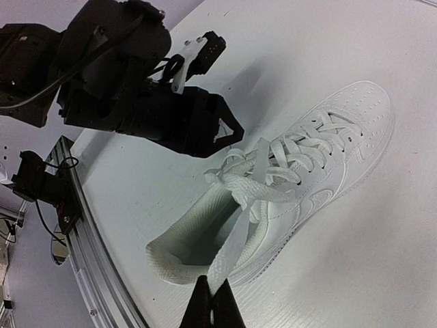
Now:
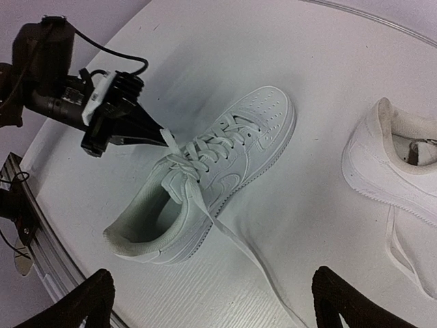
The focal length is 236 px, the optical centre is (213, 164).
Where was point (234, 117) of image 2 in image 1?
[329, 115]
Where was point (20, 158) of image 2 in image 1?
[71, 142]
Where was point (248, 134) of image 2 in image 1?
[349, 139]
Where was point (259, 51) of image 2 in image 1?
[346, 42]
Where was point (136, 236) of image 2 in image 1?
[188, 253]
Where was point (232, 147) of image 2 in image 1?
[330, 153]
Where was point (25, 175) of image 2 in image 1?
[74, 161]
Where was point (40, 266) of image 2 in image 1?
[76, 259]
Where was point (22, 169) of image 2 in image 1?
[72, 154]
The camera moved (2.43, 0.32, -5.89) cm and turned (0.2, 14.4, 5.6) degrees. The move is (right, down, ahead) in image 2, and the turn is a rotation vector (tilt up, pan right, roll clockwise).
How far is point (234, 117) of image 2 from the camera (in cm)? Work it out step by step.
In image 1: (329, 115)
Lens distortion: too large to triangulate
Estimated depth ≈ 27.1 cm
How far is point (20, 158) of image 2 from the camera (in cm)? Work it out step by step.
In image 1: (71, 142)
Lens distortion: too large to triangulate
Estimated depth ≈ 52.1 cm
